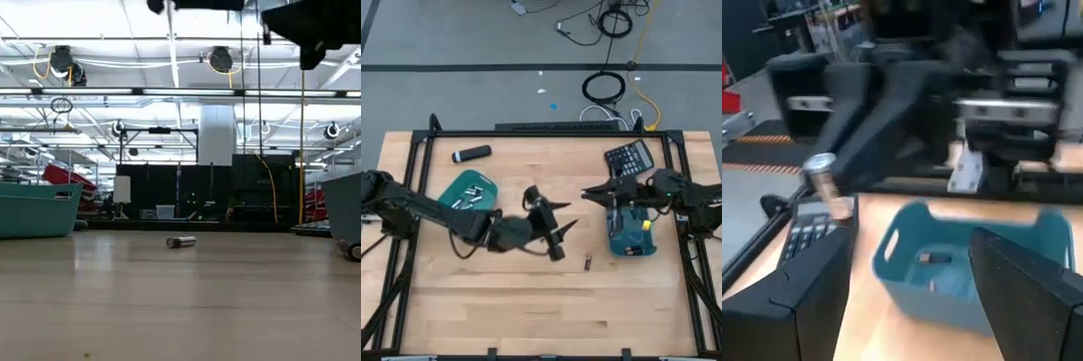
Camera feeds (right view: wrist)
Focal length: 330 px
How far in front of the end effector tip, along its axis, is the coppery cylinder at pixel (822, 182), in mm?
20
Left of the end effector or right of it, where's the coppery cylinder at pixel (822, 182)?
left
